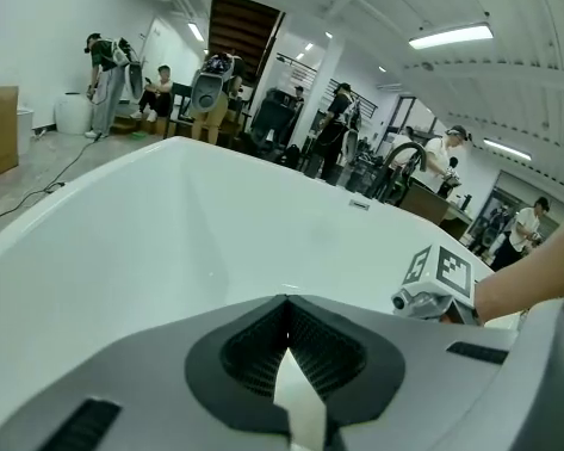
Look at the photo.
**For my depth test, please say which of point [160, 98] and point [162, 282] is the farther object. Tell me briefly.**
Point [160, 98].

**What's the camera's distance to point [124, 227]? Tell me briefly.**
Depth: 257 millimetres.

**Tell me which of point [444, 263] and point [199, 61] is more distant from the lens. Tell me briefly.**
Point [199, 61] is the more distant one.

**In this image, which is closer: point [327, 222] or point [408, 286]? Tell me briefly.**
That's point [408, 286].

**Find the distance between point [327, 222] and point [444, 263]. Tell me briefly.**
Approximately 553 millimetres.

